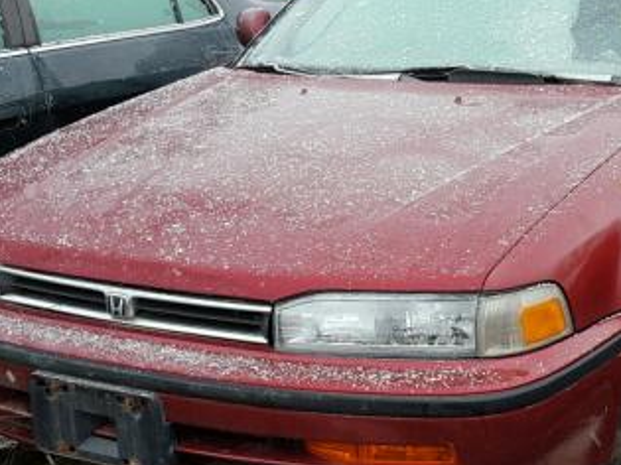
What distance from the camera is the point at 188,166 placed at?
3.07m

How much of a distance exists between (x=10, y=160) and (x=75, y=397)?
0.97 metres

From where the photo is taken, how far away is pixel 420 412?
2.42 m

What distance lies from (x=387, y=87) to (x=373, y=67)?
7.5 inches

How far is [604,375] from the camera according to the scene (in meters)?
2.61

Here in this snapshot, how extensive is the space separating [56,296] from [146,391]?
380mm

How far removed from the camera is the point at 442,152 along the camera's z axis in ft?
9.64

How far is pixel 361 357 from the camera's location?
249cm

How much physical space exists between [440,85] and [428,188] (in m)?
0.81

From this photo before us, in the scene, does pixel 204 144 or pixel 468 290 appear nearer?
pixel 468 290

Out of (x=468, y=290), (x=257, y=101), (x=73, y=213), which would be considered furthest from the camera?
(x=257, y=101)

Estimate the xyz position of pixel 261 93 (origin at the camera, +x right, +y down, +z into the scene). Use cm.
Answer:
(-14, -41, 366)

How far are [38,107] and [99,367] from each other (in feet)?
6.58

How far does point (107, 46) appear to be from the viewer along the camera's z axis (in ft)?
15.7

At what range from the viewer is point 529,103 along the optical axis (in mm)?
3246

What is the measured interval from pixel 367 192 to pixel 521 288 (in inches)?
18.9

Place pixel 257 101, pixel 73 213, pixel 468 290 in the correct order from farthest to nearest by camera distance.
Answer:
pixel 257 101
pixel 73 213
pixel 468 290

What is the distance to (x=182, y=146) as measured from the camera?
3234mm

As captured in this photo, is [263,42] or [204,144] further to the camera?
[263,42]

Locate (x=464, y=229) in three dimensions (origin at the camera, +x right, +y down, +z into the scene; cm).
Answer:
(33, -1, 255)

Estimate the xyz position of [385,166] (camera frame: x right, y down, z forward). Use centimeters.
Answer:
(18, -16, 290)

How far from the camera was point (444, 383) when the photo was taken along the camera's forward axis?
2.43m
